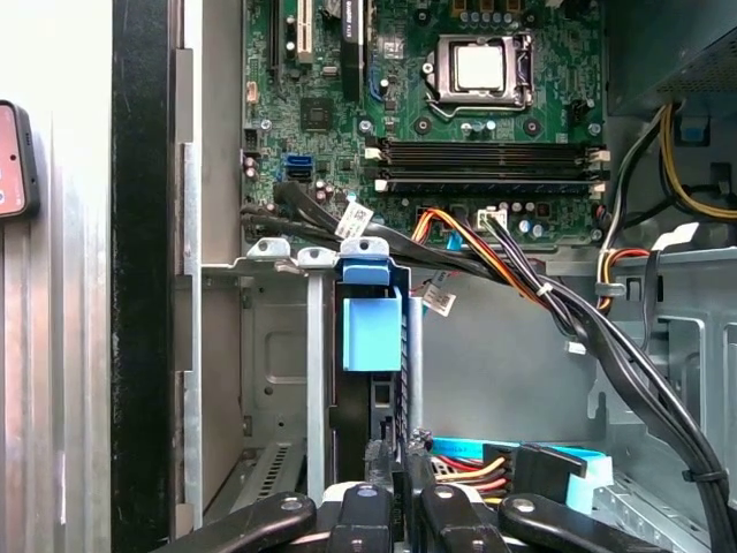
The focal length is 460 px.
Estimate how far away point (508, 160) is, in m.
0.301
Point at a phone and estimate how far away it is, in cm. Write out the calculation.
Location: (19, 179)
Opposite edges: (20, 108), (20, 216)
Size in the image = 216 - 108 = 108 px
Physical size ≈ 7.2 cm
Depth = focal length × physical size / size in the image = 460 × 7.2 / 108 = 30.7 cm
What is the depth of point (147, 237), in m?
0.144
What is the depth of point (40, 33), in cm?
31.4
